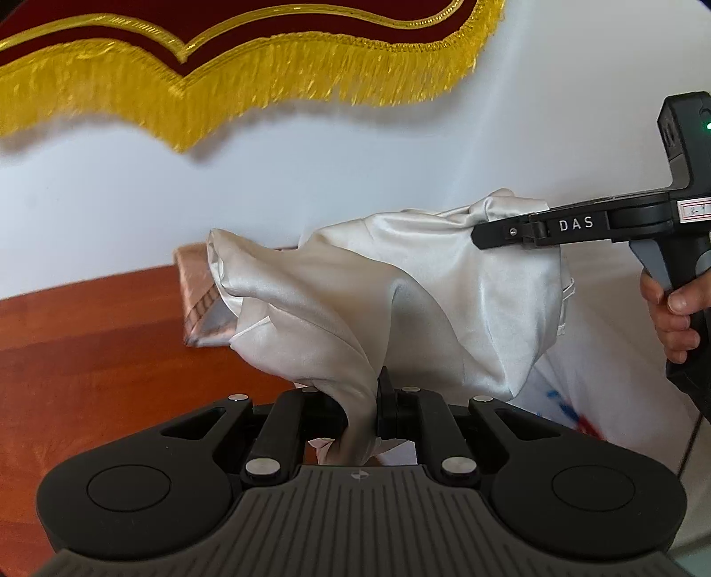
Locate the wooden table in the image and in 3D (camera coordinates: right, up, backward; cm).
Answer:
(89, 355), at (-31.5, -7.0, -28.7)

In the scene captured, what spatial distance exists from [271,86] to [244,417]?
1.180ft

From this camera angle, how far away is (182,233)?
424 mm

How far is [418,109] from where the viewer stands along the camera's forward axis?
17.09 inches

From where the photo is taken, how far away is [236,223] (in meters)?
0.454

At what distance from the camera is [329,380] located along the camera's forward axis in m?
0.109

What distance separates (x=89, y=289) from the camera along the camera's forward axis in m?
0.344

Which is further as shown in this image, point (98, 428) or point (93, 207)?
point (93, 207)

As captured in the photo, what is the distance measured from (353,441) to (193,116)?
1.183 ft

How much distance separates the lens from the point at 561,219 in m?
0.172

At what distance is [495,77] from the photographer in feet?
1.411

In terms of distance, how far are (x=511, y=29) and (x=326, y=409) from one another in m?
0.584

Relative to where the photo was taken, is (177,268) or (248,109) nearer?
(248,109)

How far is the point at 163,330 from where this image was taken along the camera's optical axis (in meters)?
0.341

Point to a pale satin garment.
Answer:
[445, 283]

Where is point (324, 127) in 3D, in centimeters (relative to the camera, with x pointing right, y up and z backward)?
(-5.0, 22.3, -40.4)

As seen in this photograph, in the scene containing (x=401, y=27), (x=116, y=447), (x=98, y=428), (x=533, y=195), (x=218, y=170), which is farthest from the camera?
(x=533, y=195)

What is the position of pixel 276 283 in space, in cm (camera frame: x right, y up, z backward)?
(-3.0, 0.4, -11.6)

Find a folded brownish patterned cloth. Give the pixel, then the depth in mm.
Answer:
(200,302), 355 mm
